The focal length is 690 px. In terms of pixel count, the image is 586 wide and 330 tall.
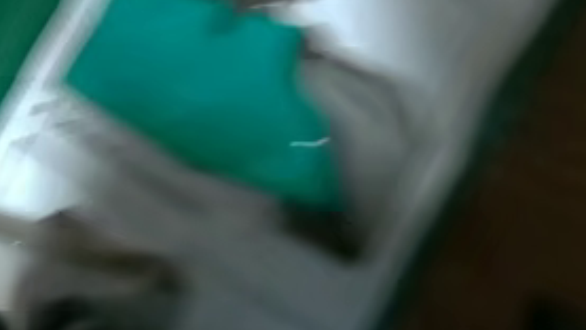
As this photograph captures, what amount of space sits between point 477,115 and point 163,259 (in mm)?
46

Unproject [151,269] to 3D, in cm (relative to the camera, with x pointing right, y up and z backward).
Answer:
(-1.9, -1.4, -9.3)

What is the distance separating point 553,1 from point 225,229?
0.175 feet

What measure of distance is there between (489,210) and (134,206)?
0.050 metres

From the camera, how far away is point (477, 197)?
0.100 meters

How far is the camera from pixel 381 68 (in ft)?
0.301

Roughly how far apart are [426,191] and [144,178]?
38mm

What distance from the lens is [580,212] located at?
98 millimetres

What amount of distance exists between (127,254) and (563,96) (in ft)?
0.213

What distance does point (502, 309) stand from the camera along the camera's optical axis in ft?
0.327

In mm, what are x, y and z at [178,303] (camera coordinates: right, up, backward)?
(-15, -18, -93)

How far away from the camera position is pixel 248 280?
0.092 m

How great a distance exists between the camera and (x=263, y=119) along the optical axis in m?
0.092

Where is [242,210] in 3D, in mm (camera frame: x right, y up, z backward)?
(-7, -6, -92)

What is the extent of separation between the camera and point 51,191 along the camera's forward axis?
0.315 feet

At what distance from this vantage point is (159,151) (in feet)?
0.309

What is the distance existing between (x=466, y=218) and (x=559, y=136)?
0.017 m

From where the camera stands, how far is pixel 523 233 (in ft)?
0.326
